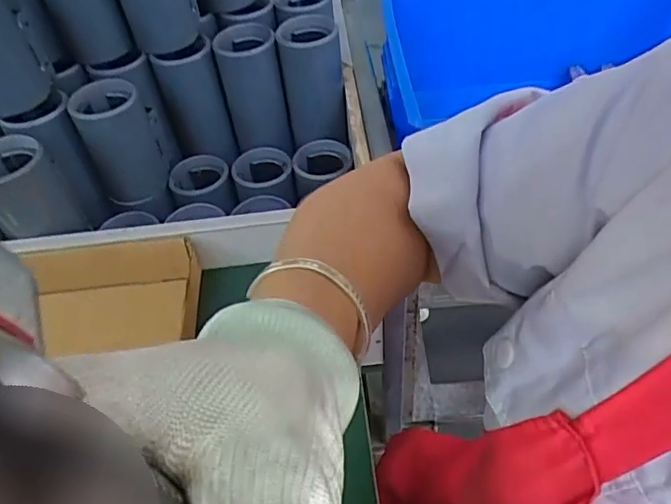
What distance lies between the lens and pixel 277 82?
0.711 m

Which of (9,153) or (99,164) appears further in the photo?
(99,164)

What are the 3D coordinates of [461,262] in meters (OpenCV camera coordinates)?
(0.067, 0.005, 0.292)

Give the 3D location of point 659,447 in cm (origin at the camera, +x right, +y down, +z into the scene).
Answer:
(11.6, 7.0, 19.7)

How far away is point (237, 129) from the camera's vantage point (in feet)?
2.511

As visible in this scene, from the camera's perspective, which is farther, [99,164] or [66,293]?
[99,164]

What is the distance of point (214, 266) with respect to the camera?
632 mm

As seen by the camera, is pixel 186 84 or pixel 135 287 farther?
pixel 186 84

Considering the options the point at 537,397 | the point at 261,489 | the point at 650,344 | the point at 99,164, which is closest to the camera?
the point at 261,489

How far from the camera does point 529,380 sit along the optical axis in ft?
0.833

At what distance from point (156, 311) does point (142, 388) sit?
20.62 inches

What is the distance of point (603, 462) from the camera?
0.215 m

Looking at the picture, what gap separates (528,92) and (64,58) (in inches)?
23.56

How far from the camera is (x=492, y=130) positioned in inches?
11.07

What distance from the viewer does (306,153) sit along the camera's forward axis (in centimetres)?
74.7

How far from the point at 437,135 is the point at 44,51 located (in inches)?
21.79

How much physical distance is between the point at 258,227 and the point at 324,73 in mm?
249

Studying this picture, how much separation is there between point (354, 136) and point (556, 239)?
0.468 meters

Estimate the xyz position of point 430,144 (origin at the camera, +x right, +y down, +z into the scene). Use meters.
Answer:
(0.054, -0.060, 0.308)

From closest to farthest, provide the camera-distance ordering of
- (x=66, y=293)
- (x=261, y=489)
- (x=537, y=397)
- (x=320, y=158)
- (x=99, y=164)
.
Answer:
1. (x=261, y=489)
2. (x=537, y=397)
3. (x=66, y=293)
4. (x=99, y=164)
5. (x=320, y=158)

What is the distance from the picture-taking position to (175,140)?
75.0cm

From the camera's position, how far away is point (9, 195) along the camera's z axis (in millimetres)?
575

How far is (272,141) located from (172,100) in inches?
5.62
